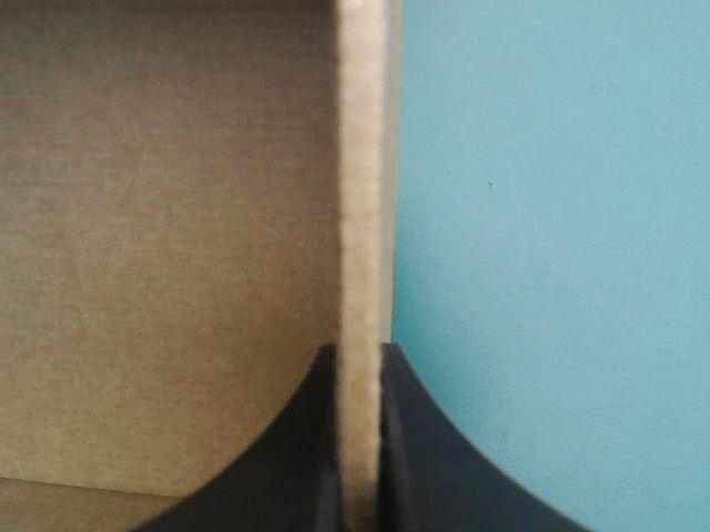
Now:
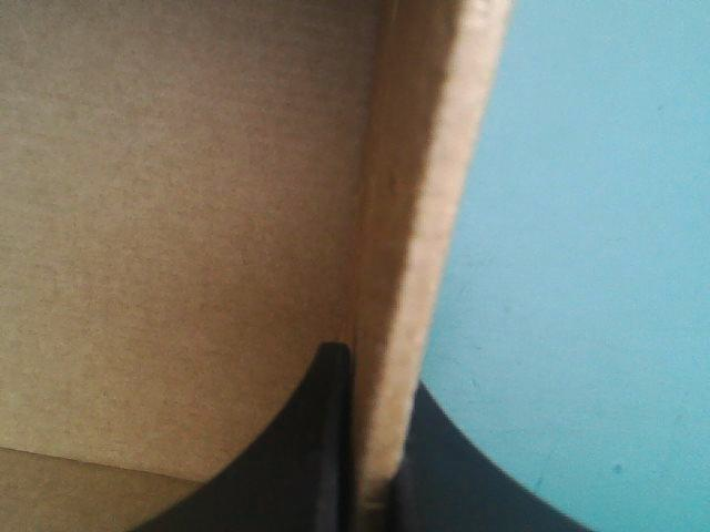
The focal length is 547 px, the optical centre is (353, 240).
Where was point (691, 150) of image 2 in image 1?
[503, 219]
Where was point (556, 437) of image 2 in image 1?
hidden
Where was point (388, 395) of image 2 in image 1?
moved
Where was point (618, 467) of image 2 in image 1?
hidden
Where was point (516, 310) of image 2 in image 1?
hidden
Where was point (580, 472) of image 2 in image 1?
hidden
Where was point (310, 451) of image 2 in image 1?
on the gripper
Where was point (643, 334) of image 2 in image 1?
[467, 361]
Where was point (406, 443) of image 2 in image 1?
on the gripper
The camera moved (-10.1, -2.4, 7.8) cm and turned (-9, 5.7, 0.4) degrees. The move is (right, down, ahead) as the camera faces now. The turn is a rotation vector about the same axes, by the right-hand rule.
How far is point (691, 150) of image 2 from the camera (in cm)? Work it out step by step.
Match in image 1: (503, 219)
Lens distortion: small
Corrected for the turn = (503, 219) rotated by (9, -5.7, -0.4) degrees = (448, 132)
Disparity in x = 448 - 691 = -243 px
Pixels from centre = 448 - 353 = 95 px
Depth = (focal length · move right - pixels from centre · move ahead) / disparity = (547 · (-10.1) - 95 · 7.8) / (-243) = (-5524.7 - 741) / (-243) = -6265.7 / (-243) = 25.8 cm
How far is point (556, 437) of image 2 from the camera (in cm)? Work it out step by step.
Match in image 1: hidden, so can't triangulate
Estimated depth ≈ 25.3 cm
